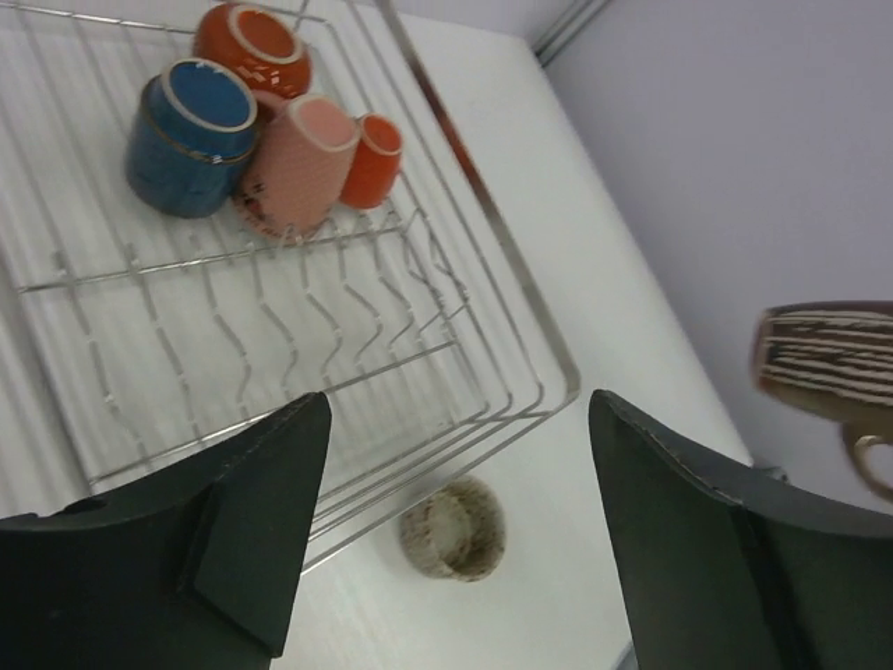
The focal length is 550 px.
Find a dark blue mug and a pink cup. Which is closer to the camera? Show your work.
Dark blue mug: pixel (193, 133), depth ≈ 29.8 cm
Pink cup: pixel (296, 175), depth ≈ 33.9 cm
Compare the depths: 29.8 < 33.9
Closer to the camera: dark blue mug
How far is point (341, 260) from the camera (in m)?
0.435
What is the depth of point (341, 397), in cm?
39.5
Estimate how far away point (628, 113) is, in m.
0.800
